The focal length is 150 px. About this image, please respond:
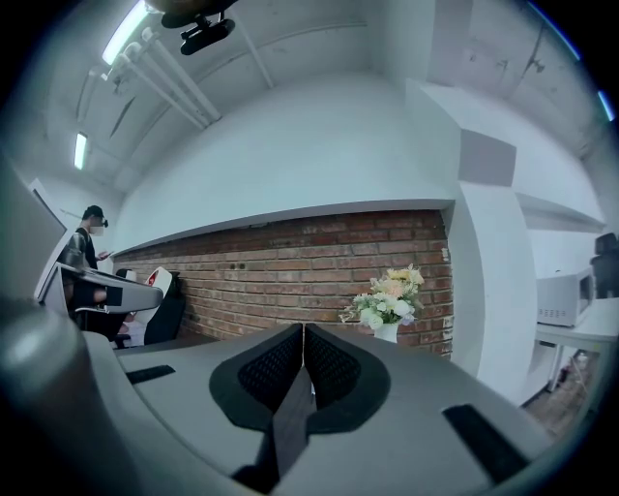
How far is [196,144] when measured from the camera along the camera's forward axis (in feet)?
3.621

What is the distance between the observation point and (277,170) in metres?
0.693

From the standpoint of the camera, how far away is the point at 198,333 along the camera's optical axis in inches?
29.39

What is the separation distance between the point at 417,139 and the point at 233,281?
4.175 ft

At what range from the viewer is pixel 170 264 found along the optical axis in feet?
3.211

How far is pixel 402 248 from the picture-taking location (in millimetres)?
596

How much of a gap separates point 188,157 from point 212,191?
0.861 metres

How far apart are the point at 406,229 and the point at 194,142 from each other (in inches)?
81.43

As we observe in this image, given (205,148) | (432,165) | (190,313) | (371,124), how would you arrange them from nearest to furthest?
(432,165)
(371,124)
(190,313)
(205,148)

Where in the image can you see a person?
(85, 246)

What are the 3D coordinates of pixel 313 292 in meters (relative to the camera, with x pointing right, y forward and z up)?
(0.033, 0.654, -0.186)

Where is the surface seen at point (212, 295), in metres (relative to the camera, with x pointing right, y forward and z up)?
(-0.581, 0.793, -0.274)

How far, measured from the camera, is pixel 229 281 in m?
0.780

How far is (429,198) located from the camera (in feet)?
1.575

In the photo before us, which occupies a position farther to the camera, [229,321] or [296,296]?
[229,321]

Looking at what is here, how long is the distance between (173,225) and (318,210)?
3.505 feet

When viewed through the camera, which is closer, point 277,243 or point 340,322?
point 340,322

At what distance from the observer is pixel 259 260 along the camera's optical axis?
759mm
